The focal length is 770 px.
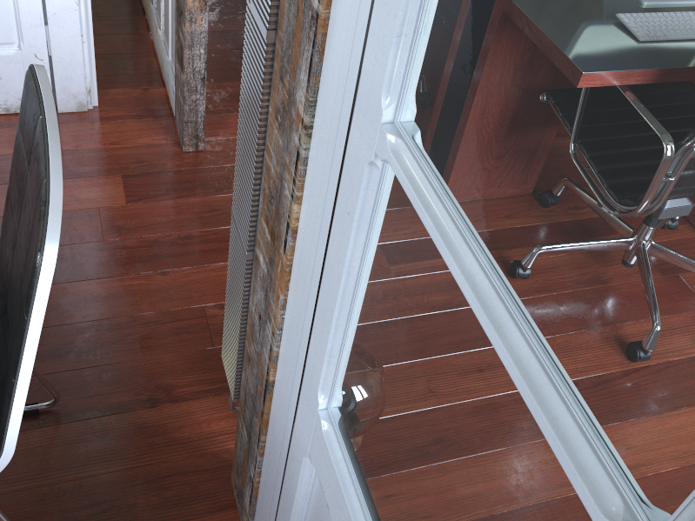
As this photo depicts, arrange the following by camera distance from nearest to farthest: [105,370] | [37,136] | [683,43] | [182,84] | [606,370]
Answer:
[683,43] < [606,370] < [37,136] < [105,370] < [182,84]

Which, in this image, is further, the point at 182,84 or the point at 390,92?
the point at 182,84

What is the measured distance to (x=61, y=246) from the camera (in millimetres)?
2116

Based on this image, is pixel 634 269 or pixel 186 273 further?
pixel 186 273

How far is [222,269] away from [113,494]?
70cm

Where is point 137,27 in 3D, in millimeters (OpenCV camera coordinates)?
(-837, -930, 3002)

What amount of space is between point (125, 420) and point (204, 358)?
25cm

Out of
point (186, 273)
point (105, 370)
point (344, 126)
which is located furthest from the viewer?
point (186, 273)

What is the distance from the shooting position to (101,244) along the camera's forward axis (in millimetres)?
2145

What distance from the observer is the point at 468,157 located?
578mm

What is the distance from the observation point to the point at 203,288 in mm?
2089

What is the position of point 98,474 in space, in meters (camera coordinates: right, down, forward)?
(-0.53, 0.46, 1.67)

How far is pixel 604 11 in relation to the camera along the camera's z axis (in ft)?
1.36

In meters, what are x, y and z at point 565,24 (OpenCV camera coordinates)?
(0.13, -0.14, 0.45)

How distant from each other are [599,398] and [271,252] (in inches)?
27.5

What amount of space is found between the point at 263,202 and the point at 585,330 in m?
0.72

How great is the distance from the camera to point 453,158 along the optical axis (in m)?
0.60

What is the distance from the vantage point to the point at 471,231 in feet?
1.93

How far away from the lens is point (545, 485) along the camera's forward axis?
21.2 inches

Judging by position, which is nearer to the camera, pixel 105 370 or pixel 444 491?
pixel 444 491

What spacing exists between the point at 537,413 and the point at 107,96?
2.44 metres

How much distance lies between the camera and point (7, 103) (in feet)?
8.07

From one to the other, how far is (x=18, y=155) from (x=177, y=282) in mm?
940
